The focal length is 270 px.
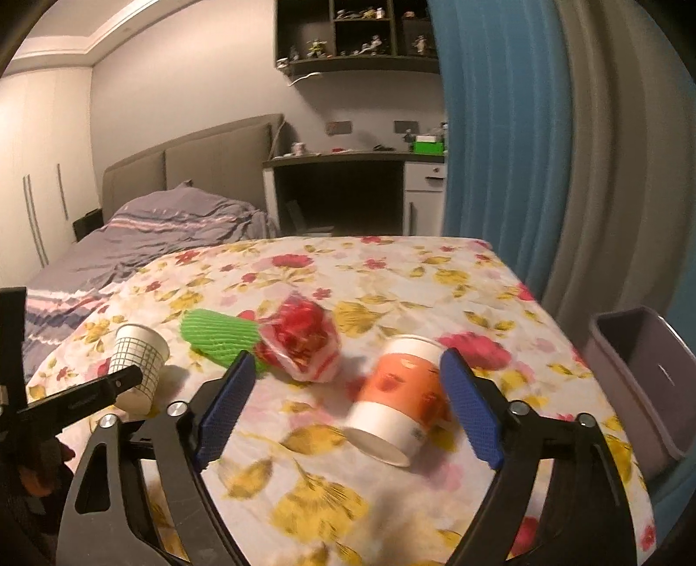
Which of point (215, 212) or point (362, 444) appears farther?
point (215, 212)

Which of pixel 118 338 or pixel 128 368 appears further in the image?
pixel 118 338

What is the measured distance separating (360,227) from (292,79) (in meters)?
1.163

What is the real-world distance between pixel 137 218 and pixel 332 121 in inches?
57.54

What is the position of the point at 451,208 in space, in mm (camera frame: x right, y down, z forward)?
(494, -357, 1152)

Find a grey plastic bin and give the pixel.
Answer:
(644,383)

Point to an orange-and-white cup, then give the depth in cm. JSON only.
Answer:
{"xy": [400, 401], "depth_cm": 15.9}

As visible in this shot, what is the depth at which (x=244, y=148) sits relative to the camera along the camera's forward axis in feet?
4.828

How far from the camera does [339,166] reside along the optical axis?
4.812 ft

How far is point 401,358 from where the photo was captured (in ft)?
0.605

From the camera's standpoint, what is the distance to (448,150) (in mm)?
1076

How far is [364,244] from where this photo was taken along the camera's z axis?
21.90 inches

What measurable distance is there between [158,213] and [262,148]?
772mm

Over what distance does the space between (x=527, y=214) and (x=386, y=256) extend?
1.254ft

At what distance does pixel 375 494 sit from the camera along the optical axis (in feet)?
0.482

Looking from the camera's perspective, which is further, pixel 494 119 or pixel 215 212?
pixel 215 212

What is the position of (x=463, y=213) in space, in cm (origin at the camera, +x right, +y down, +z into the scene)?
(50.0, -30.5, 104.1)

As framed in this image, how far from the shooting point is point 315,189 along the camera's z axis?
1582mm

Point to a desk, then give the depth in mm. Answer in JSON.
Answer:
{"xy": [348, 192], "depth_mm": 1538}

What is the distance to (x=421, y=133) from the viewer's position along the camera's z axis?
1.608 meters
